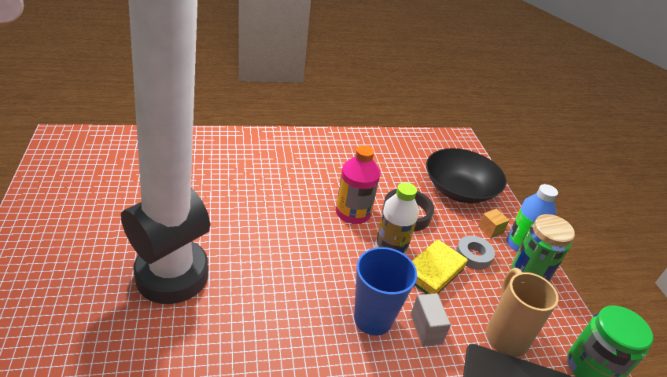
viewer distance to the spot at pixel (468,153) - 107.3 cm
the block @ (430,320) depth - 72.5 cm
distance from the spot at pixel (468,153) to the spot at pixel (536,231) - 29.9 cm
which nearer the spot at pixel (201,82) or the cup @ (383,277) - The cup @ (383,277)
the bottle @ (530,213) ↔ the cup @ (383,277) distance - 29.3 cm
